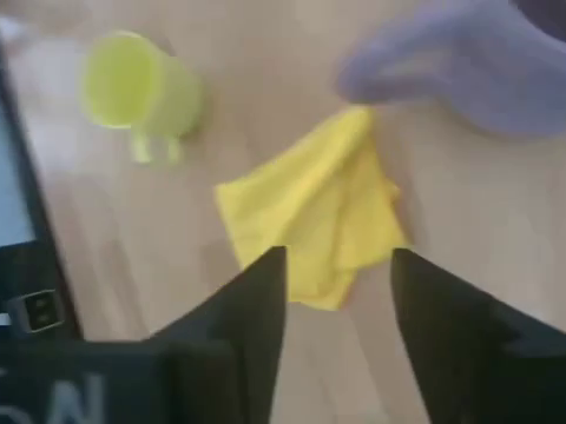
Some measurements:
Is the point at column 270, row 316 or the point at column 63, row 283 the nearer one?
The point at column 270, row 316 is nearer the lens.

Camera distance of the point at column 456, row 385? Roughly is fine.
The depth is 7 centimetres.

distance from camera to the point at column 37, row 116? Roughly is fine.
The camera is 50 centimetres from the point at column 37, row 116.

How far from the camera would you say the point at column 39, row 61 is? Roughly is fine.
49 centimetres or so.

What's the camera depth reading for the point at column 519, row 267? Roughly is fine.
Roughly 20 centimetres.

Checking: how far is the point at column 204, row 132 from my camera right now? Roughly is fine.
Estimated at 42 centimetres.

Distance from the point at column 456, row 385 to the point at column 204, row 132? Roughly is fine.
I get 39 centimetres.

